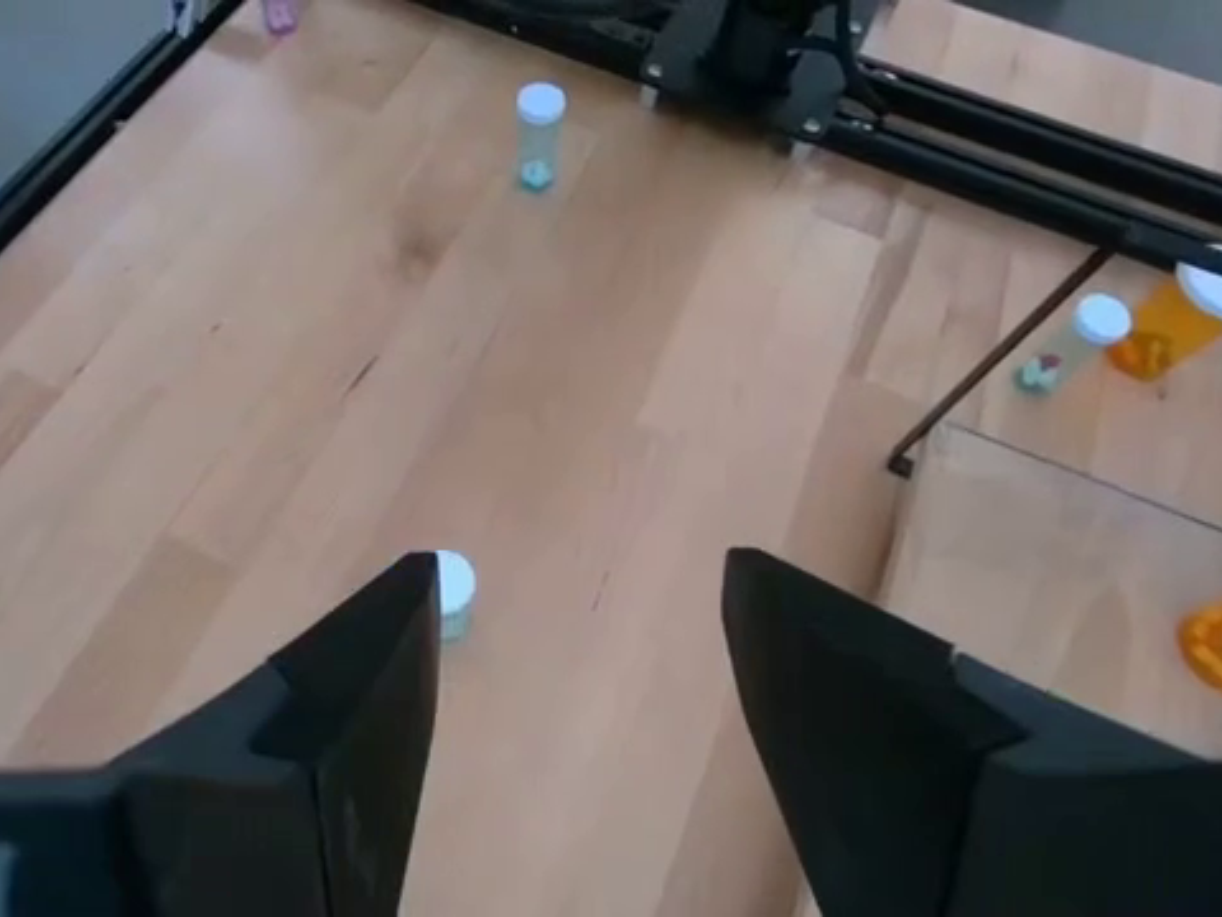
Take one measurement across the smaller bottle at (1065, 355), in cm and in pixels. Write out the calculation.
Real span ~ 6.9 cm
Endpoints: (1028, 393), (1120, 301)
Apparent span = sqrt((1120 - 1028)**2 + (393 - 301)**2) = 130 px
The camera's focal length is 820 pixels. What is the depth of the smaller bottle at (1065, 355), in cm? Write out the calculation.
Depth = focal length * real span / apparent span = 820 * 6.9 / 130 = 43.5 cm
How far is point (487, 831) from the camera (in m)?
0.353
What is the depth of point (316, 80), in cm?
55.6
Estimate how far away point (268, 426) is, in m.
0.437
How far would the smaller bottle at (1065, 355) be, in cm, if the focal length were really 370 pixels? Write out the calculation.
Depth = focal length * real span / apparent span = 370 * 6.9 / 130 = 19.6 cm
